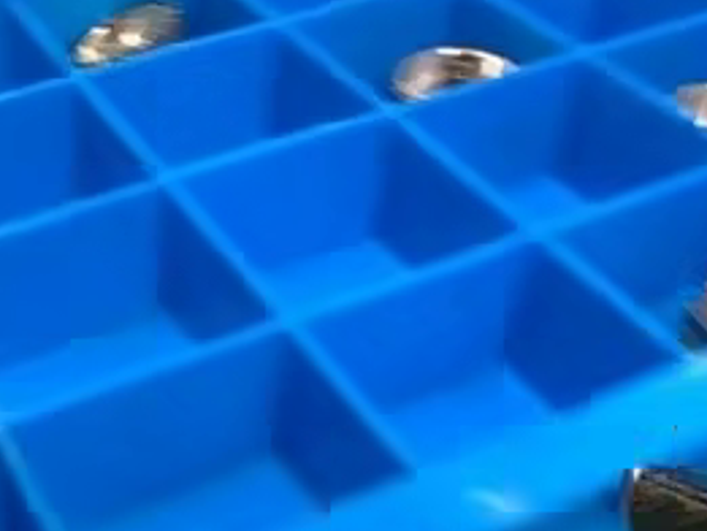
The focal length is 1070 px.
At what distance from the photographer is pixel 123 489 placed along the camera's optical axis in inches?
7.52

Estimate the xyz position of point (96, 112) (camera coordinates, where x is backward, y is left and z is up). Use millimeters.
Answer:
(-240, 58, 35)

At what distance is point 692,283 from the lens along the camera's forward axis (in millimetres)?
254

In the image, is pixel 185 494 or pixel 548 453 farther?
pixel 185 494

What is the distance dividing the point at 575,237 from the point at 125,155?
0.310 feet

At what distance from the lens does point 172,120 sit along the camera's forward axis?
0.268 m

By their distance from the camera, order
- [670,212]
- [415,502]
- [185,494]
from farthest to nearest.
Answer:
1. [670,212]
2. [185,494]
3. [415,502]

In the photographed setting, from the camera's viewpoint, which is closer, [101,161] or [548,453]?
[548,453]

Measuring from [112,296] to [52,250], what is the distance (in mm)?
19

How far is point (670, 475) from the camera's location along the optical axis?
0.106m

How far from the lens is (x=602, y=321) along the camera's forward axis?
20.8 cm

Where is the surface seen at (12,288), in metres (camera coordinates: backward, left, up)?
(-0.212, 0.069, -0.004)

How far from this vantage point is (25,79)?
0.276 meters

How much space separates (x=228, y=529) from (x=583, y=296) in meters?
0.079

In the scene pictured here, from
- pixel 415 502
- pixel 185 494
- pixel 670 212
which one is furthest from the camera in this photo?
pixel 670 212

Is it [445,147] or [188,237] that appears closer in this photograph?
[188,237]

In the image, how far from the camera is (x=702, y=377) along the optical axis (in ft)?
0.545

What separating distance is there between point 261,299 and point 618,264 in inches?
3.13

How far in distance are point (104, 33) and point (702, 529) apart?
0.226 m

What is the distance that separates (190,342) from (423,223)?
59 millimetres

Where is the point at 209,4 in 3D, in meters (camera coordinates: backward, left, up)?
(-0.296, 0.039, 0.070)

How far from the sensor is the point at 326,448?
19.2 centimetres

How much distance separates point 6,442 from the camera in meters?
0.166
